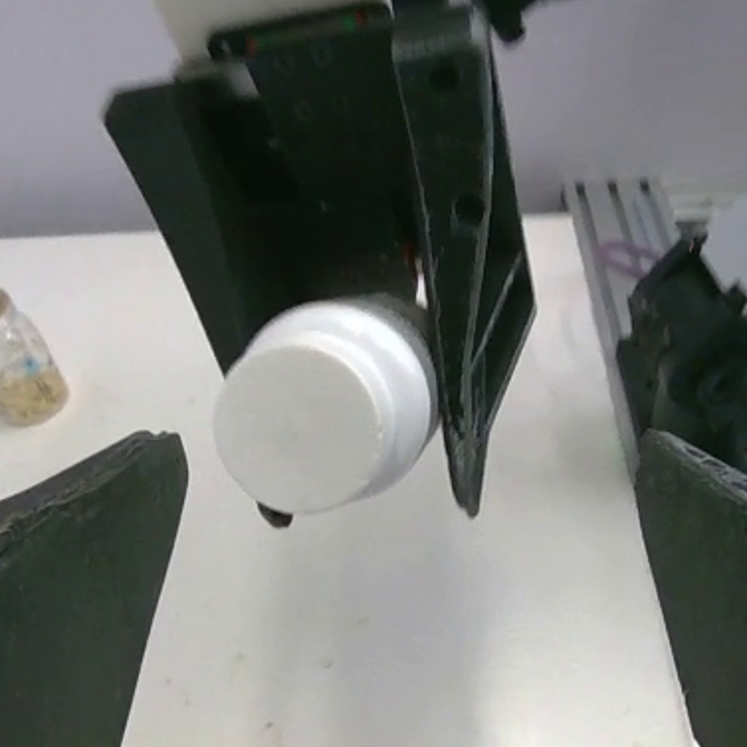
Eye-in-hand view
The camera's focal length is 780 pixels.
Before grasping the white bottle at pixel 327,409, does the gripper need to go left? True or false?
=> True.
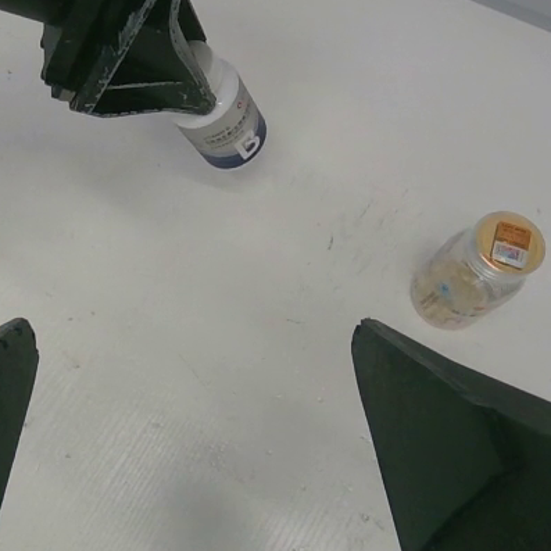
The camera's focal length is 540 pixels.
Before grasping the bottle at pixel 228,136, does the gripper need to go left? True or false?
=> False.
